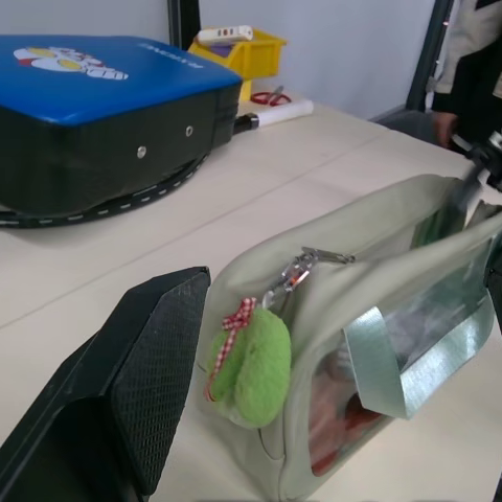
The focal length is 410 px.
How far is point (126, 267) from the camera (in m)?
0.41
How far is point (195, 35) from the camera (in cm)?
94.7
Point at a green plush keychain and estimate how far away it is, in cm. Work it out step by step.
Position in the image: (250, 356)
Opposite edges: (237, 424), (262, 308)
Size in pixels = sqrt((262 - 237)**2 + (424 - 308)**2) = 119 px
True size ~ 5.2 cm
Depth = focal length * true size / size in pixels = 410 * 5.2 / 119 = 17.9 cm
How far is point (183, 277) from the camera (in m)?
0.09
